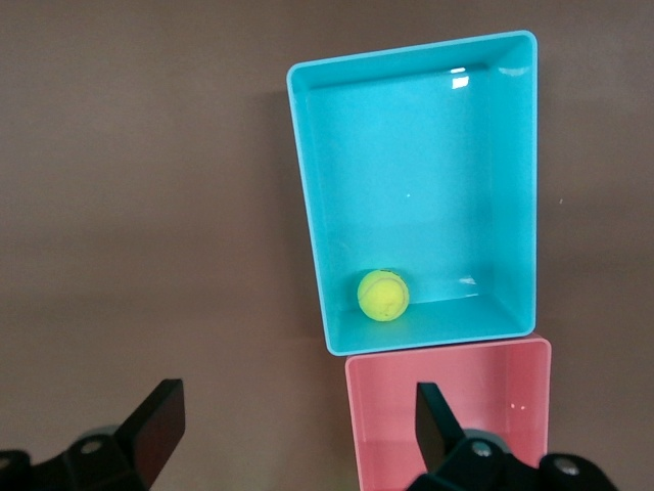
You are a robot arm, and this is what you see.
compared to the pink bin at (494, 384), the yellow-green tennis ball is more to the left in this shot.
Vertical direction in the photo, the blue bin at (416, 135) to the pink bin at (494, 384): down.
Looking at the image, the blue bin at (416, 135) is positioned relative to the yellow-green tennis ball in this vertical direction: up.
